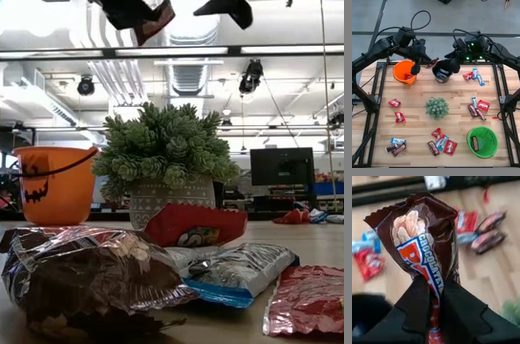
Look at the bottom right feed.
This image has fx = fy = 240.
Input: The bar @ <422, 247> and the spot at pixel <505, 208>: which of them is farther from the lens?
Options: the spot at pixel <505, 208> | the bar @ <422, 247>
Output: the spot at pixel <505, 208>
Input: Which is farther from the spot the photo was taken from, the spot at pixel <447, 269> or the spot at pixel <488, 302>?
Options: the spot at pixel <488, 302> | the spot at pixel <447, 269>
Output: the spot at pixel <488, 302>
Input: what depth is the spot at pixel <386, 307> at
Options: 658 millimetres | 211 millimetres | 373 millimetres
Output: 373 millimetres
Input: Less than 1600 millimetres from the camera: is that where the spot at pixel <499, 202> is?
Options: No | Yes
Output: Yes
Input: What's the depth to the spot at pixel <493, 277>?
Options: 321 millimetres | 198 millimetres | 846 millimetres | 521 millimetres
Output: 521 millimetres
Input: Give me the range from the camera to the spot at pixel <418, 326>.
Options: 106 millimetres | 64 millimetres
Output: 64 millimetres
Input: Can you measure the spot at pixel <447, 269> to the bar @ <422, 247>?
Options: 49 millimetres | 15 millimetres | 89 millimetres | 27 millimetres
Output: 15 millimetres
